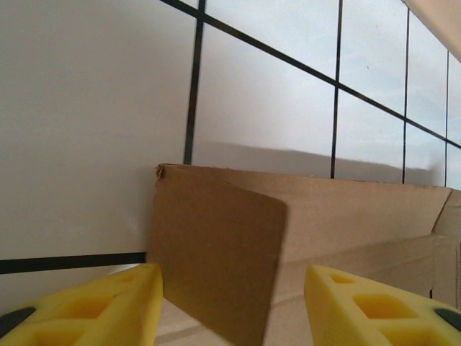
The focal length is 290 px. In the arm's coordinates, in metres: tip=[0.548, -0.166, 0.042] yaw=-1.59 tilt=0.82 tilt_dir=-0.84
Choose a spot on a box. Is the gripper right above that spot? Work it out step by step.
Box: at (238, 236)
Going straight down, the gripper lands at: (233, 278)
Gap right in the image ≈ -0.007 m
Gap up in the image ≈ 0.016 m
Image right, in the arm's axes = (cos(yaw), sin(yaw)) = (cos(-1.59), sin(-1.59)) = (-0.019, -1.000)
Image up, in the arm's axes = (-sin(yaw), cos(yaw)) = (1.000, -0.019)
Move = gap right × image right + gap up × image up = -0.007 × (-0.019, -1.000) + 0.016 × (1.000, -0.019) = (0.016, 0.007) m
Goal = tip + move = (0.548, -0.166) + (0.016, 0.007) = (0.564, -0.159) m
Distance to move = √(0.016² + 0.007²) = 0.017 m
Lined up (within 0.02 m)? 0.017 < 0.02, so yes
